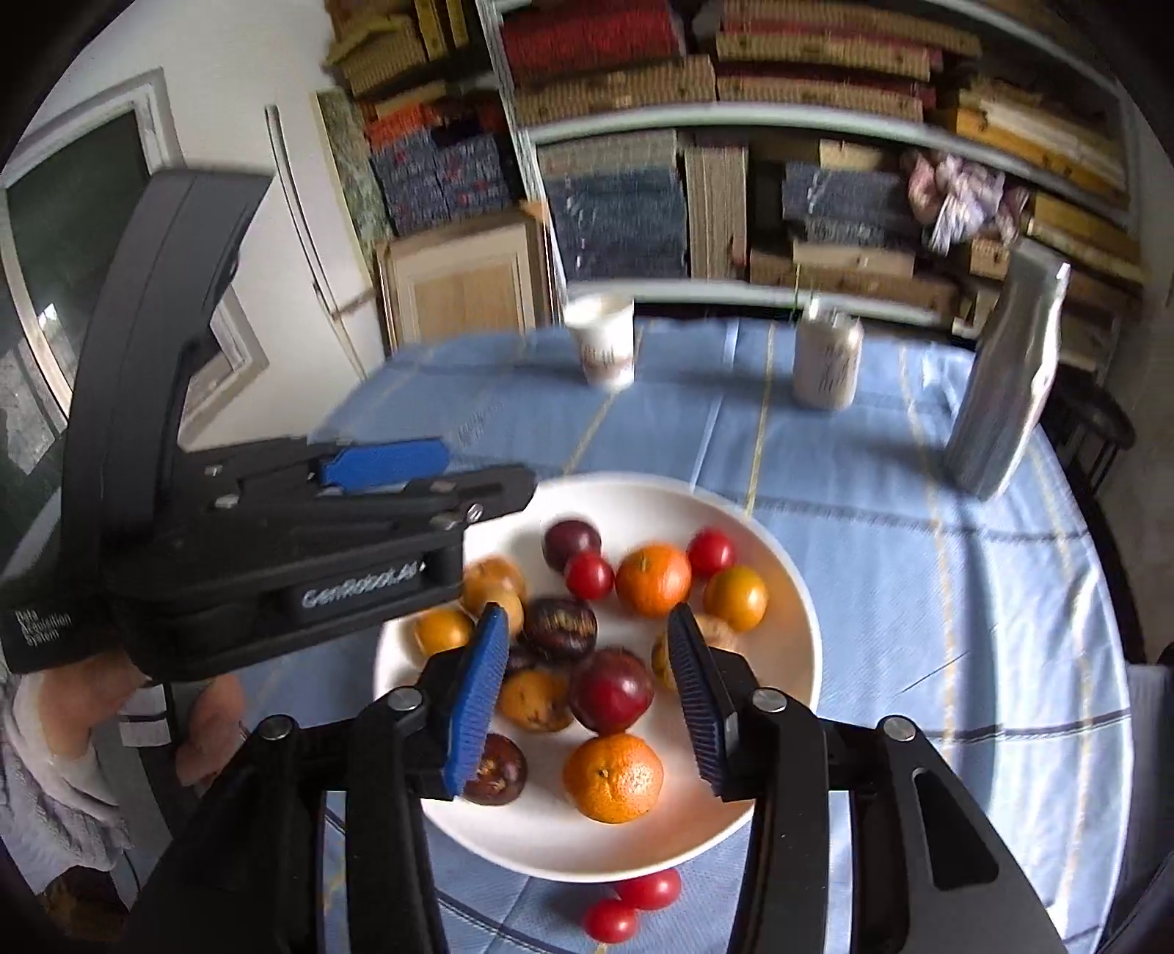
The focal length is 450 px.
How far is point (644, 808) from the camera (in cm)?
17.0
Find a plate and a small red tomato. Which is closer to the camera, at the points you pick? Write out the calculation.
Plate: pixel (540, 836), depth: about 18.1 cm
Small red tomato: pixel (588, 574), depth: about 25.9 cm
Depths: 18.1 < 25.9
Answer: plate
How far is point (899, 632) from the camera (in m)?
0.229
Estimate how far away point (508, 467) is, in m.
0.158
